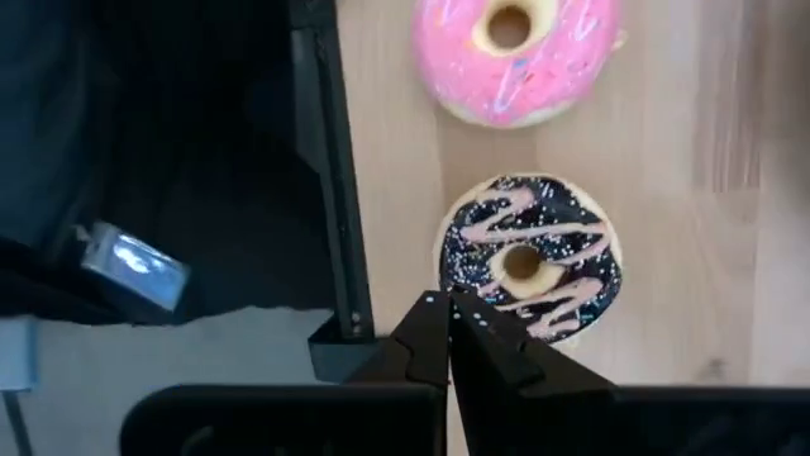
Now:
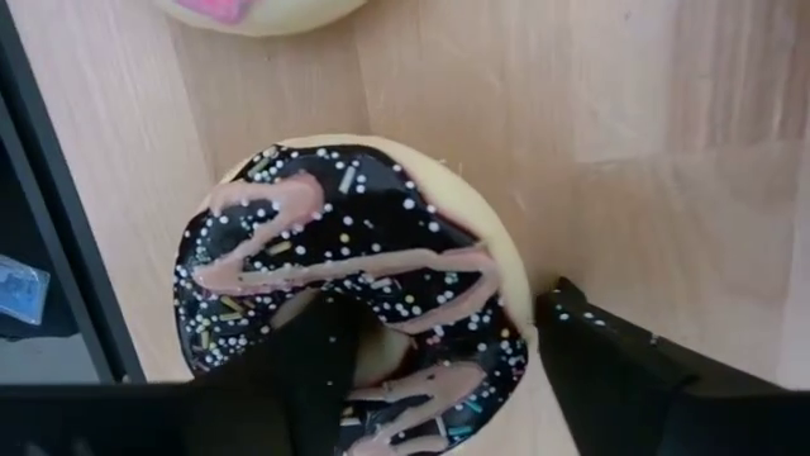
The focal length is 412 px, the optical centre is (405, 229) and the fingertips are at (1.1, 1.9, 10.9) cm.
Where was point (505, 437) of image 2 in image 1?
[596, 352]
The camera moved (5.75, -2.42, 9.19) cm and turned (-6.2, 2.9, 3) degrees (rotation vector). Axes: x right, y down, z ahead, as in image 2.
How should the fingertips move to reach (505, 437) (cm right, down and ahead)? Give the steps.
In image 1: (596, 352)
Lens distortion: small
With the camera's turn undone = (596, 352) rotated by (6.2, -2.9, -3) degrees = (572, 294)
Shift in y = 294 − 437 = -143 px
Pixels from centre = 294 − 229 = 65 px
Depth = (focal length × move down − pixels from centre × move ahead) ÷ shift = (412 × (-2.42) − 65 × 9.19) ÷ (-143) = (-997.04 − 597.35) ÷ (-143) = -1594.39 ÷ (-143) = 11.1 cm
Right of the camera = (x − centre x) × depth ÷ focal length = (505 − 405) × 11.1 ÷ 412 = 2.7 cm
Down from the camera = (y − centre y) × depth ÷ focal length = (437 − 229) × 11.1 ÷ 412 = 5.6 cm
Offset = (right, down, depth) − fingertips = (2.7, 5.6, 11.1) − (1.1, 1.9, 10.9) = (1.6, 3.7, 0.2) cm
Would the fingertips close on that exact spot? no
